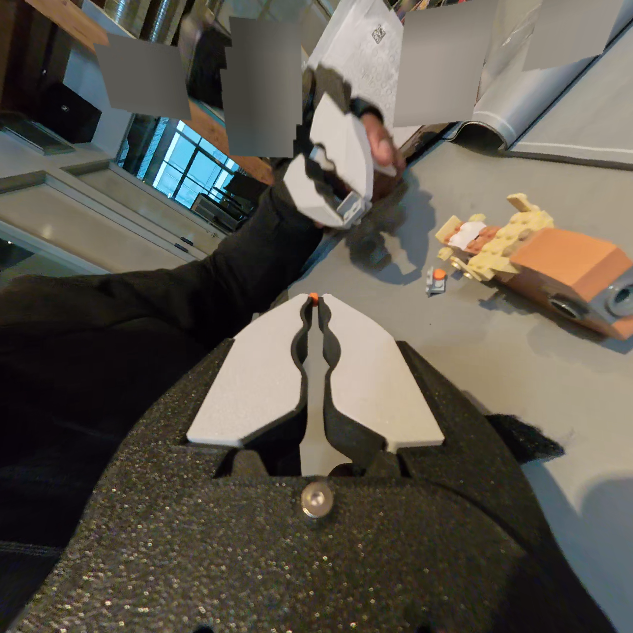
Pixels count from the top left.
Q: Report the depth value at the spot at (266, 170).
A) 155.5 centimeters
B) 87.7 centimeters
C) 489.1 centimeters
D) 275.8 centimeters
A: D)
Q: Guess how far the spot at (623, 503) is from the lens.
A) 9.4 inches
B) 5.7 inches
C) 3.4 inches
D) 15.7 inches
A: C)
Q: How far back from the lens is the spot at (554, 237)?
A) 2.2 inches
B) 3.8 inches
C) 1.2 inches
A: B)
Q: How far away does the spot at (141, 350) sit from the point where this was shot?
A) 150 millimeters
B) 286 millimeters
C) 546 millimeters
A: B)
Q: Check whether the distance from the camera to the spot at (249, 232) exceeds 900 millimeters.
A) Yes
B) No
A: B)
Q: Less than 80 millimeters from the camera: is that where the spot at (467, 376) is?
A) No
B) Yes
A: A)
